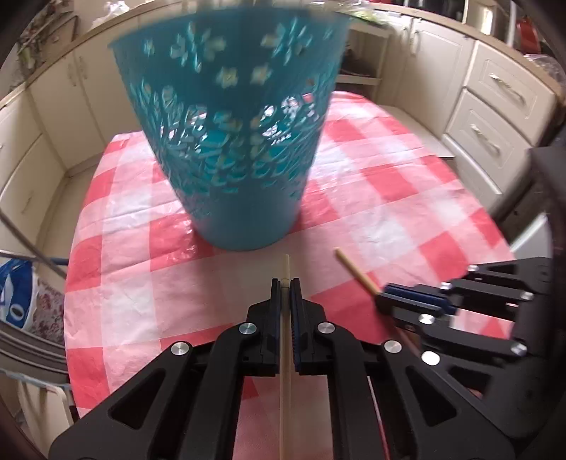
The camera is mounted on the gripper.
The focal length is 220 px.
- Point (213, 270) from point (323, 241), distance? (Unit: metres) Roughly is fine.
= 0.09
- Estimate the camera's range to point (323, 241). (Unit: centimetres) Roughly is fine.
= 18
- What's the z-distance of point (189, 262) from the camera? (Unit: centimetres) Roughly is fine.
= 16
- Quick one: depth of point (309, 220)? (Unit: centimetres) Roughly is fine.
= 19
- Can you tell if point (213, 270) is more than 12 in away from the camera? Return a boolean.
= false
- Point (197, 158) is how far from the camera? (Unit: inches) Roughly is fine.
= 3
